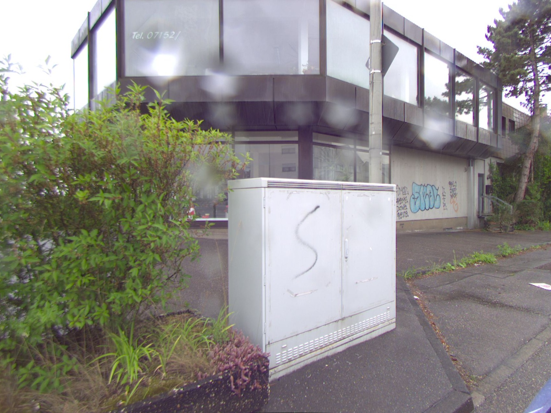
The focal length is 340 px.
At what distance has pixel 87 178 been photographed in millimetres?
1887

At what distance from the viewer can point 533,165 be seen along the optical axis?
17719 millimetres

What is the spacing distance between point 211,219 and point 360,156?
41.3 ft

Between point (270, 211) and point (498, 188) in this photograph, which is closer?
point (270, 211)

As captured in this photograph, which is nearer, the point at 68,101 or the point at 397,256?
the point at 68,101

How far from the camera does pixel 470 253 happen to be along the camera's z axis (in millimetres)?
8623

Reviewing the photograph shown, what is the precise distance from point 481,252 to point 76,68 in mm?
9453

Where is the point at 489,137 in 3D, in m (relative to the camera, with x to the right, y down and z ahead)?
(10.05, -3.11, 15.54)

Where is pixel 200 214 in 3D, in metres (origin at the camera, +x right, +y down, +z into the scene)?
(-0.62, 0.07, 2.89)

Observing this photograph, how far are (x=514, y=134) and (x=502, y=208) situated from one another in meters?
5.33

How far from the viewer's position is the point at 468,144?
14.7 metres

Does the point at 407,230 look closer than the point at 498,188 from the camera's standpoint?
Yes

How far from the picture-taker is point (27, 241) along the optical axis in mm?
2098

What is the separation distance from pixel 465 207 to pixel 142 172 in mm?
18474

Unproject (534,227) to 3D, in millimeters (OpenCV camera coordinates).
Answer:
(13209, 1032, 16752)

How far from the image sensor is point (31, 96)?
193 centimetres

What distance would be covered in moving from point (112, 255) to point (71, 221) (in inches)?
219

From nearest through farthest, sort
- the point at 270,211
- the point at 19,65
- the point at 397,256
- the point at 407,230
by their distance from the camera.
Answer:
the point at 19,65
the point at 270,211
the point at 397,256
the point at 407,230

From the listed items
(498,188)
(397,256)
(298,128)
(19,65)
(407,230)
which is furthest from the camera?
(498,188)

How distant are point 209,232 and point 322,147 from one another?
9.08 meters

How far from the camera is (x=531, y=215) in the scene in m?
17.0

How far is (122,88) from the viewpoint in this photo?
2.04 metres

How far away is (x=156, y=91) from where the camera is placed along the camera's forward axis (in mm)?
1764
